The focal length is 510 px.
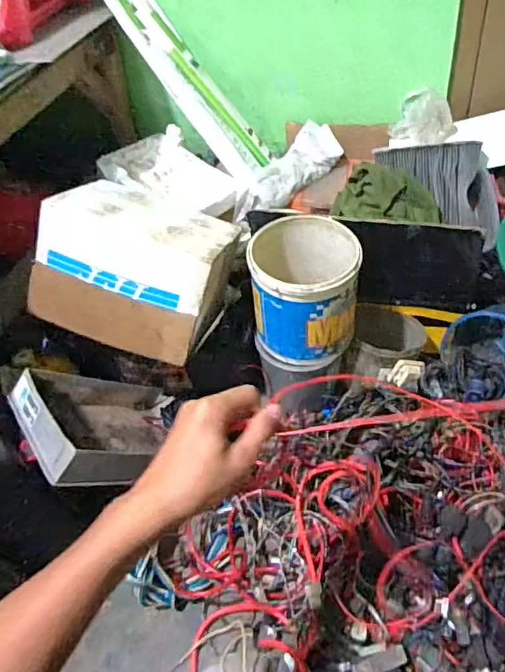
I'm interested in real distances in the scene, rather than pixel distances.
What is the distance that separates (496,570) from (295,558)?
0.282 metres

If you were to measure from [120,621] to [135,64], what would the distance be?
1037mm

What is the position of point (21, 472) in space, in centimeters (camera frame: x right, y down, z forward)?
(-32.8, 19.1, 79.4)

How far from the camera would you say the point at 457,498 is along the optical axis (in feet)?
2.441

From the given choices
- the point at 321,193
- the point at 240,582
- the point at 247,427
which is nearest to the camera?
the point at 247,427

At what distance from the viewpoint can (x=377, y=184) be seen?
0.889 m

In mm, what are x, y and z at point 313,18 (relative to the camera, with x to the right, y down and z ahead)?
(120, -633, 944)

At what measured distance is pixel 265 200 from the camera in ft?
3.311

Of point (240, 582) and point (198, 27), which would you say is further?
point (198, 27)

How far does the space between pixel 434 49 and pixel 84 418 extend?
95.4 centimetres

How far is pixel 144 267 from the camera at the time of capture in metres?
0.782

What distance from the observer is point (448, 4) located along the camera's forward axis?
869mm

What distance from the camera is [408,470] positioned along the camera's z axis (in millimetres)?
773

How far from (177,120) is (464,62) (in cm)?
64.0

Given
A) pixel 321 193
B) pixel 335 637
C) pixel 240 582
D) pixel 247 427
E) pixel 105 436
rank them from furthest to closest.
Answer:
pixel 321 193
pixel 105 436
pixel 240 582
pixel 335 637
pixel 247 427

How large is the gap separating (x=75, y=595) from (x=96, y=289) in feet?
1.694

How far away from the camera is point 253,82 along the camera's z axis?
41.83 inches

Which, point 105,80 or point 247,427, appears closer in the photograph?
point 247,427

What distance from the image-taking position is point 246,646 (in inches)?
29.26

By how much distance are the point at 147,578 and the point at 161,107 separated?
0.937 metres

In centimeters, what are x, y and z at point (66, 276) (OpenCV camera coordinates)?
(-27.9, -9.5, 80.0)

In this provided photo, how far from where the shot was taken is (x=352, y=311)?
2.739 feet

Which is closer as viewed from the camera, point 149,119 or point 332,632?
point 332,632
